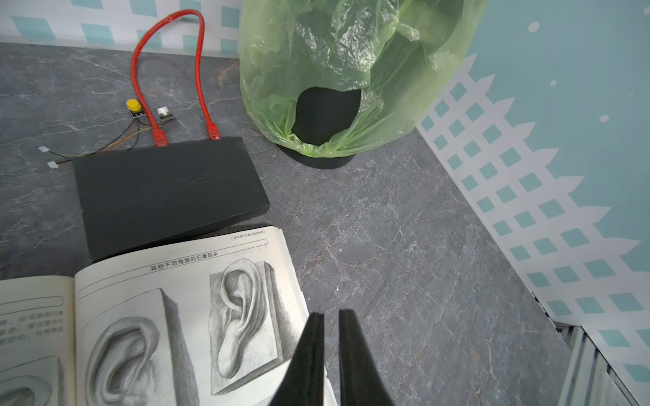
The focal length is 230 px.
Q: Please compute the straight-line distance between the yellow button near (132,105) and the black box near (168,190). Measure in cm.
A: 11.9 cm
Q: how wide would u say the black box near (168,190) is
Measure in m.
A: 0.102 m
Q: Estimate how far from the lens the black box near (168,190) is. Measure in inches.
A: 9.3 in
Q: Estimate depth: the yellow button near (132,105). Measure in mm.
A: 269 mm
